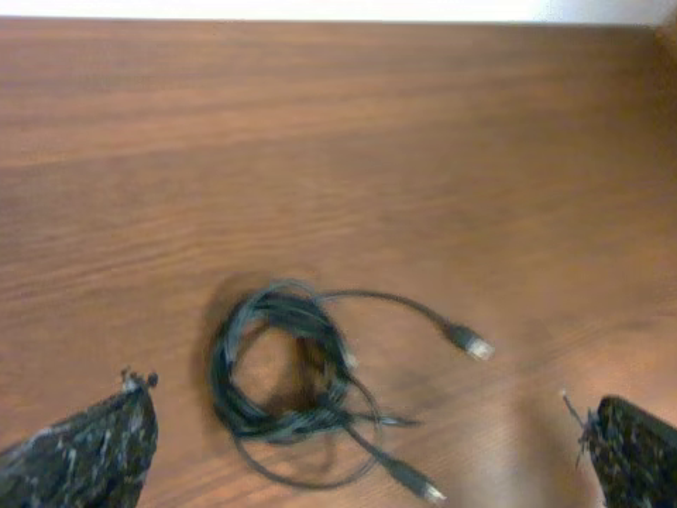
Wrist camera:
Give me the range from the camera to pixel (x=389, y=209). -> around 40.4 centimeters
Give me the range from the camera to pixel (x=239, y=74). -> around 42.9 centimeters
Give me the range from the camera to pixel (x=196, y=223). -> around 35.3 centimeters
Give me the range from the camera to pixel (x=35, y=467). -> around 6.7 centimeters
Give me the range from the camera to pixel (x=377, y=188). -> around 41.1 centimeters
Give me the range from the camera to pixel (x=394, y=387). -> around 33.4 centimeters
